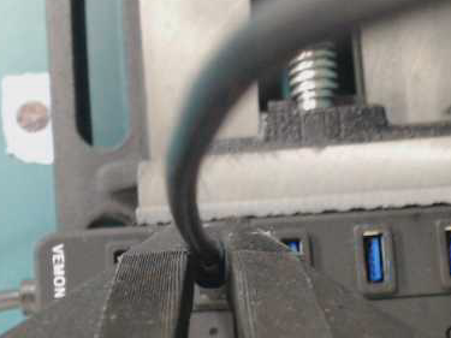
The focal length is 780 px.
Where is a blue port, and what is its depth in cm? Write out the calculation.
Position in the image: (372, 241)
Endpoints: (372, 233), (376, 283)
Apparent size = sqrt((376 - 372)^2 + (283 - 233)^2) = 50 px
Physical size: about 1.3 cm
Distance = focal length * physical size / apparent size = 780 * 1.3 / 50 = 20.3 cm
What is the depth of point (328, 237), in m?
0.197
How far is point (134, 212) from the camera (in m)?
0.239
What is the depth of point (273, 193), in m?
0.200
